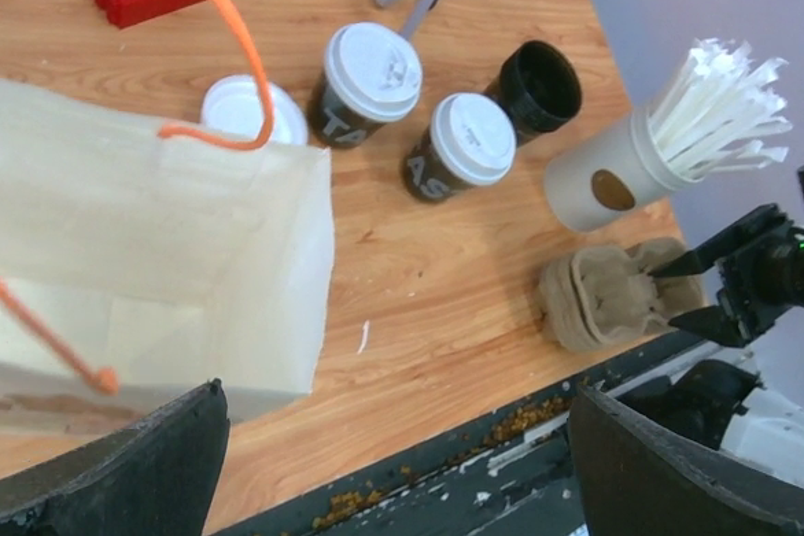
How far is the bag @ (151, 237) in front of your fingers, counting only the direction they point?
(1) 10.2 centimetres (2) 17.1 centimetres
2
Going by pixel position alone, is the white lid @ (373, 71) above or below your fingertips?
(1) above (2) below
1
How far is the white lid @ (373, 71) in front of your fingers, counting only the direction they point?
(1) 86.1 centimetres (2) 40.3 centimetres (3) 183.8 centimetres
2
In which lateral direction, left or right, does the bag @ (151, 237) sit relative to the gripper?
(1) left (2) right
1
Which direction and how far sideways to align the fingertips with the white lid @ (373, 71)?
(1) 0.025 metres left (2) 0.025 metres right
1
